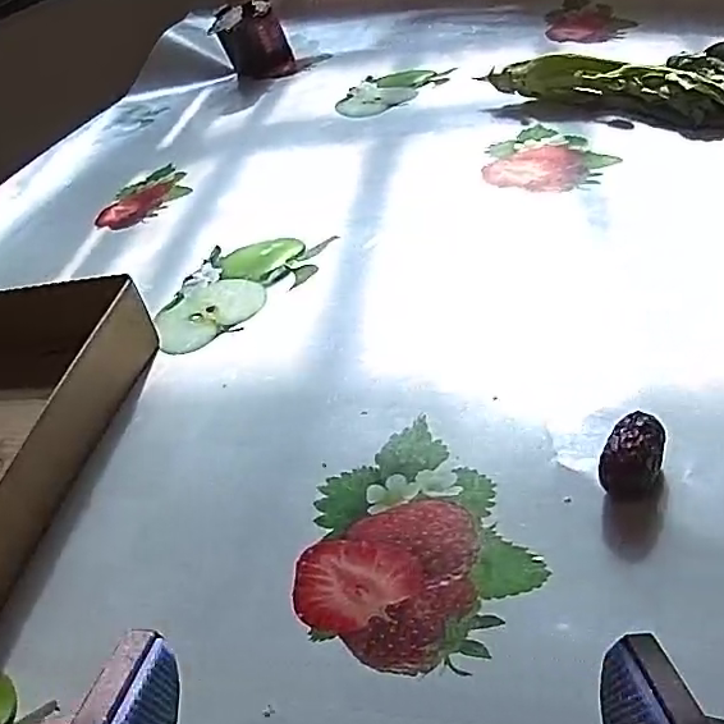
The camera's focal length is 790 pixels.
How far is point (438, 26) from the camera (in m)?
0.620
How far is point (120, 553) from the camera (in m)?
0.259
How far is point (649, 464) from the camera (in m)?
0.215
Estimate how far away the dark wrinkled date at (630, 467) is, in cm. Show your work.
True span ≈ 2.7 cm
Opposite edges: (627, 503), (635, 411)
Span in the image = √((635 − 627)² + (503 − 411)²) = 92 px
Depth = focal length × true span ÷ span in the image = 790 × 2.7 ÷ 92 = 23.2 cm
